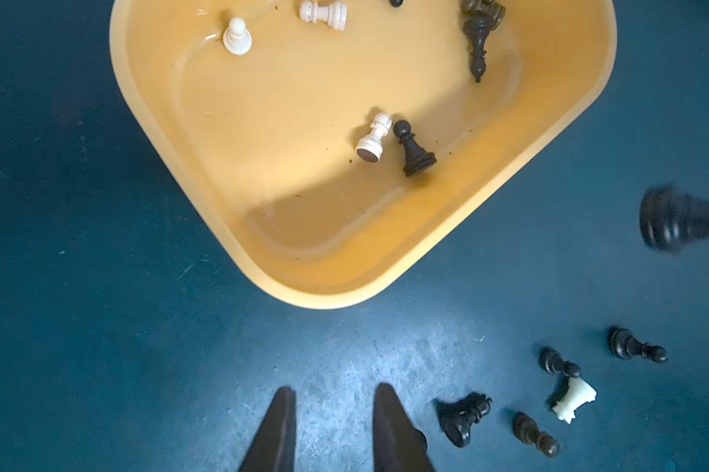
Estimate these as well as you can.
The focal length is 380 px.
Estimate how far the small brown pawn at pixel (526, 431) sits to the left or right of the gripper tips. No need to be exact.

The lateral offset of the small brown pawn at pixel (526, 431) from the gripper fingertips is 13 cm to the right.

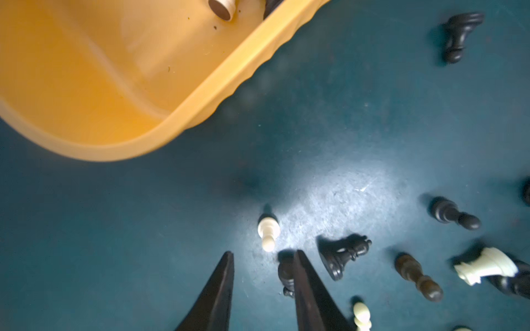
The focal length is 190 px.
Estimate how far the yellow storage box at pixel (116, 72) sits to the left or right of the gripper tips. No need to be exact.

The lateral offset of the yellow storage box at pixel (116, 72) from the gripper fingertips is 10 cm to the left.

